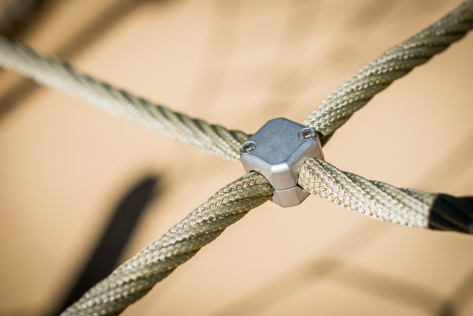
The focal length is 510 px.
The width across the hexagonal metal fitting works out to 4.1 cm.
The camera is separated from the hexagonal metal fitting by 25.2 cm.
